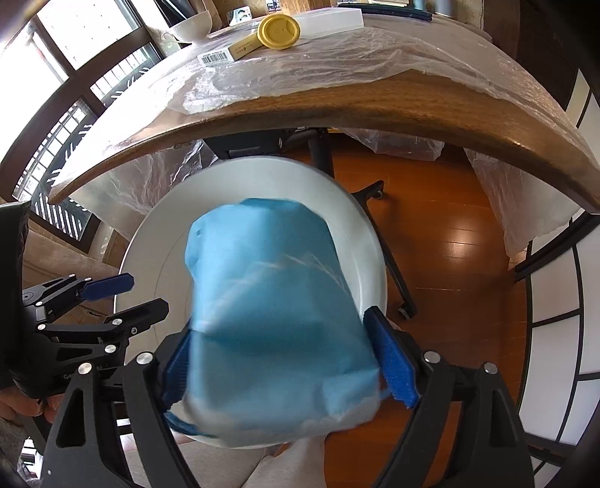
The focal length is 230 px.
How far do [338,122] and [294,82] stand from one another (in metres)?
0.039

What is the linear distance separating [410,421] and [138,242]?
297mm

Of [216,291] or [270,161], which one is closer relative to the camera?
[216,291]

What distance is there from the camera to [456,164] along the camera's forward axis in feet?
3.029

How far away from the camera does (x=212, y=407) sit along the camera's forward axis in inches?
2.78

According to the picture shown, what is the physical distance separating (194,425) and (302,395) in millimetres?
47

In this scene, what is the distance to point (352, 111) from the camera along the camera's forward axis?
0.294 ft

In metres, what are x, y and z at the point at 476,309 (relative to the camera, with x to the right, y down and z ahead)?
(0.745, 0.222, 0.674)

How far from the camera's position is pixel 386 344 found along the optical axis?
0.085 meters

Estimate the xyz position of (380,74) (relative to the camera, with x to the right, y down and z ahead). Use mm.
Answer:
(51, -101, 93)

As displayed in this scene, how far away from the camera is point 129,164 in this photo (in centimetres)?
42.9

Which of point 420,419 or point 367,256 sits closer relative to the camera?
point 420,419

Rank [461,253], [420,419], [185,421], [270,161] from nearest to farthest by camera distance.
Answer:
[420,419]
[185,421]
[270,161]
[461,253]

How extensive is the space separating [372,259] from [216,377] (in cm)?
12.5

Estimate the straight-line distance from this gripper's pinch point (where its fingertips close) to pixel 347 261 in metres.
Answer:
0.078

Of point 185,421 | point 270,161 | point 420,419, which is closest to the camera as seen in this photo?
point 420,419

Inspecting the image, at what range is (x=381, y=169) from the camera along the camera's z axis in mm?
1010

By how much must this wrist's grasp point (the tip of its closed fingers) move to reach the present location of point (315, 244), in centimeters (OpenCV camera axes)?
(1.1, -4.1, -2.1)

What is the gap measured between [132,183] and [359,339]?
0.578 meters

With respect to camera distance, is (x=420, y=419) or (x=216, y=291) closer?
(x=420, y=419)

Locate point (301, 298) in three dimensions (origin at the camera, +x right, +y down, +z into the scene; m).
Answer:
(0.005, 0.017, 0.090)

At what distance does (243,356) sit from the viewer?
0.274ft

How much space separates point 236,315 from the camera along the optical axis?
0.285 feet

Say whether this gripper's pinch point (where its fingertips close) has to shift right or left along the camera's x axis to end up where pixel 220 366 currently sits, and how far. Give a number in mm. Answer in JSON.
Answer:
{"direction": "left", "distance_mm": 28}

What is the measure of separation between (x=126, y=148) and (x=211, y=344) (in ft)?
0.540

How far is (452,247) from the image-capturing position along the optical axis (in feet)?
2.594

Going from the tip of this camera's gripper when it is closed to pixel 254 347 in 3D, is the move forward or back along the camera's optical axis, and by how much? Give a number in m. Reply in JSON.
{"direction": "back", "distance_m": 0.044}
